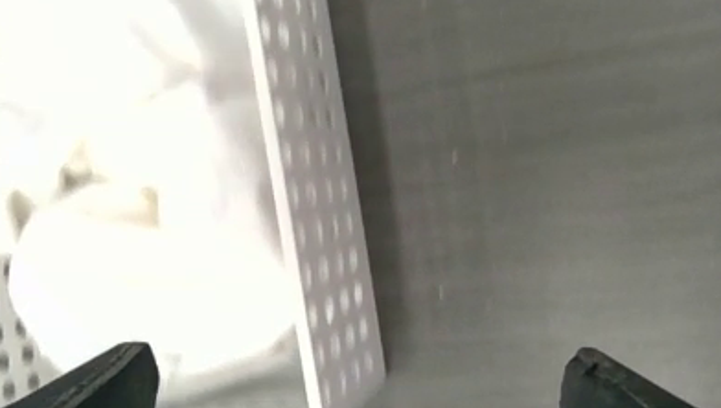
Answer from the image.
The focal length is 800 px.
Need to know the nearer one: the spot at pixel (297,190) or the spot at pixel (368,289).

spot at pixel (297,190)

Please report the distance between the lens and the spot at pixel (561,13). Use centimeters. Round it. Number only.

31

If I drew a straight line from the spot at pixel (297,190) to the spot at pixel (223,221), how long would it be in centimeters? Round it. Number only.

3

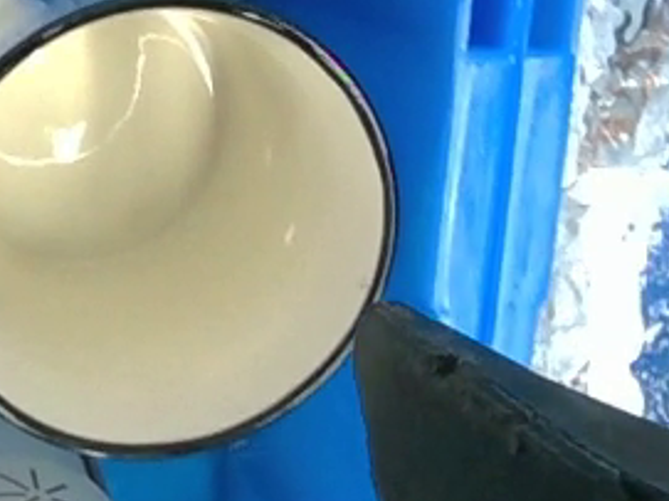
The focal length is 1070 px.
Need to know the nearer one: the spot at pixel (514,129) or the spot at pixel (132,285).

spot at pixel (514,129)

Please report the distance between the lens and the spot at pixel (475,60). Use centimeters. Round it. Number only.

19

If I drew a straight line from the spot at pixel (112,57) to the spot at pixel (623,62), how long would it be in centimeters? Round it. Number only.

12

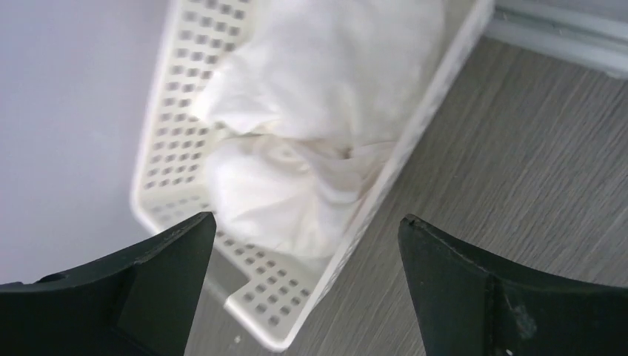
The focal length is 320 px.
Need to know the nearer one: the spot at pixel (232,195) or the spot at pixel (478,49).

spot at pixel (478,49)

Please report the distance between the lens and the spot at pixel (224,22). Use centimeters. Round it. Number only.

25

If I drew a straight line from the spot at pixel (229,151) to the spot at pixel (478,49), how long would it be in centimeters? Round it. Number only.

19

